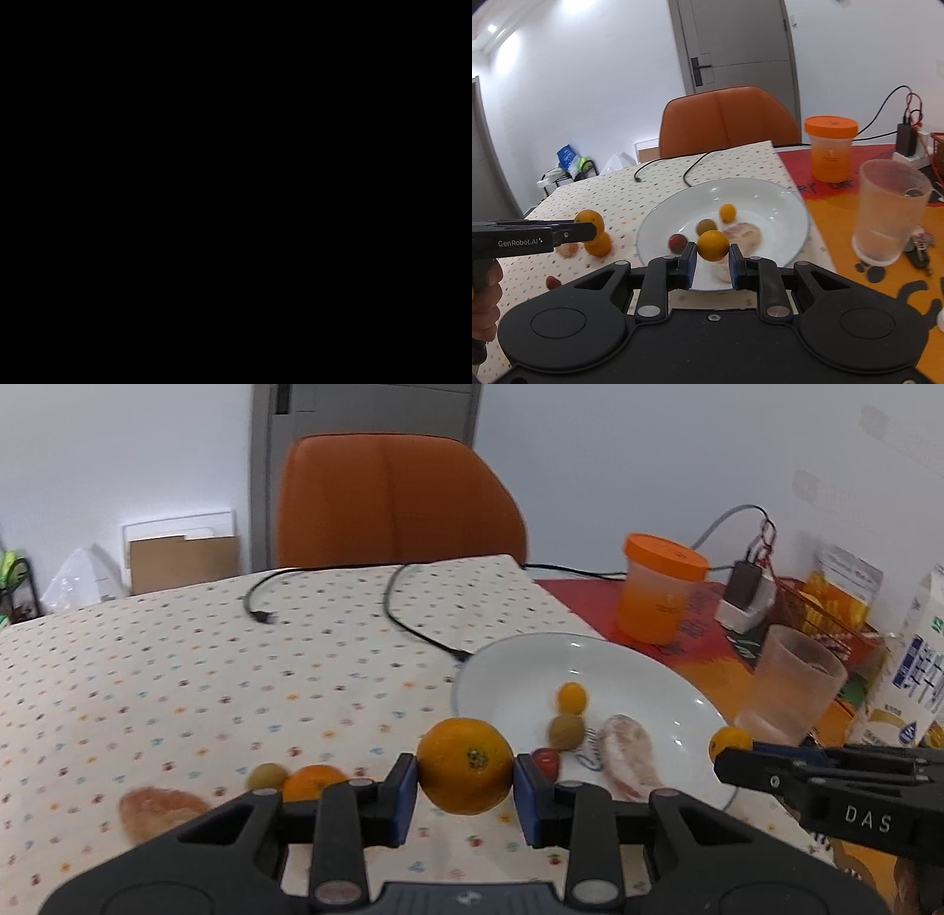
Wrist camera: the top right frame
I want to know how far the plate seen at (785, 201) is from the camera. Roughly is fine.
28cm
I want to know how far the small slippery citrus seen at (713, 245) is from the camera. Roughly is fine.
13cm
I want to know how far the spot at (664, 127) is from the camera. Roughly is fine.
64cm
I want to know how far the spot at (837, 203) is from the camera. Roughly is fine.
31cm
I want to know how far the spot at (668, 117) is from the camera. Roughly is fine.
65cm
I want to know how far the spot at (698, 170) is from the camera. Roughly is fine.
49cm
